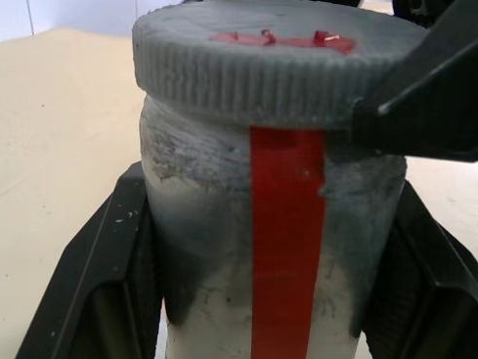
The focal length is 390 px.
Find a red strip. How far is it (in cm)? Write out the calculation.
Position in the image: (287, 157)
Endpoints: (253, 251), (320, 251)
Apparent span = 320 − 253 = 67 px
Real span ≈ 1.0 cm
Depth = focal length × real span ÷ apparent span = 390 × 1.0 ÷ 67 = 5.8 cm
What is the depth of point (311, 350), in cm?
6.8
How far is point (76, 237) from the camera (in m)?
0.065
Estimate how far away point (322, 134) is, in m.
0.054
